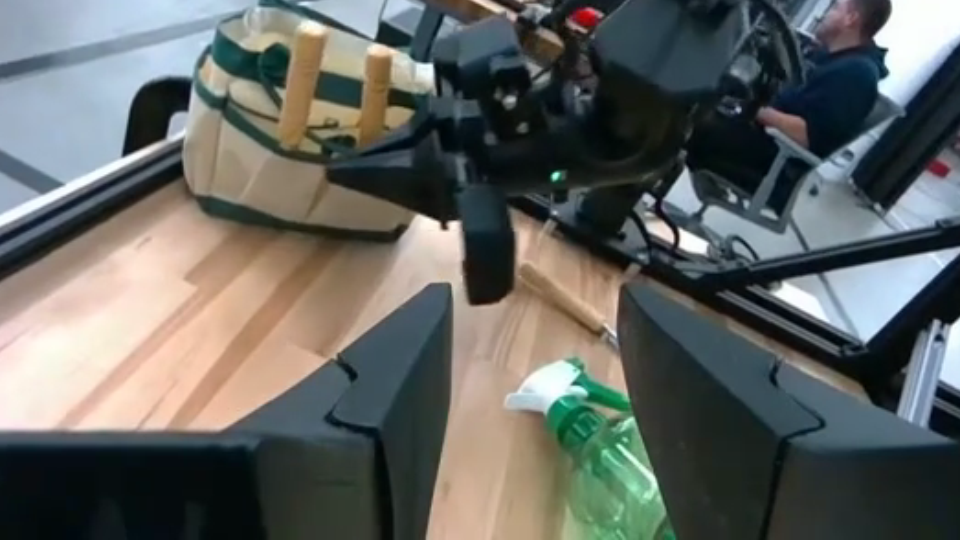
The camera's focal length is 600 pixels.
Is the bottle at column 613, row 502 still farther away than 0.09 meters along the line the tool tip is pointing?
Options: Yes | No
Yes

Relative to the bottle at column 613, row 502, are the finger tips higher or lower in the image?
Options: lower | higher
higher

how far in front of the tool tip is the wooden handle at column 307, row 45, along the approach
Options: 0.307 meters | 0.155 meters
0.307 meters

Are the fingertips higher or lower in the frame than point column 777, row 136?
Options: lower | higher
lower

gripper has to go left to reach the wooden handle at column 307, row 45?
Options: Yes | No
Yes

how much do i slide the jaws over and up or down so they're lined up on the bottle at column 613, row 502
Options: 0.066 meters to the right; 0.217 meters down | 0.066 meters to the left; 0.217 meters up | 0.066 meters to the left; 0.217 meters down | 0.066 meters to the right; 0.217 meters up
0.066 meters to the right; 0.217 meters down

